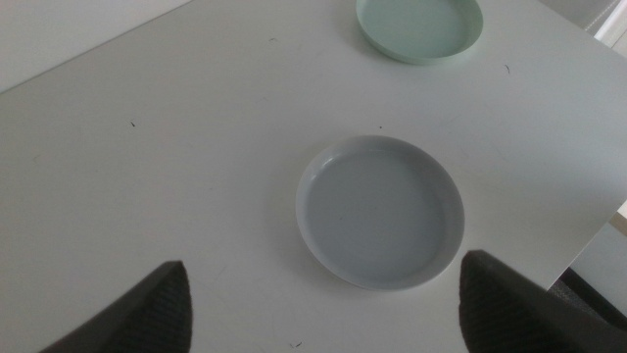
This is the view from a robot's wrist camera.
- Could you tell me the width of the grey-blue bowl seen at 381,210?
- 18.3 centimetres
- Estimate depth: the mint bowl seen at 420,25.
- 68.7 centimetres
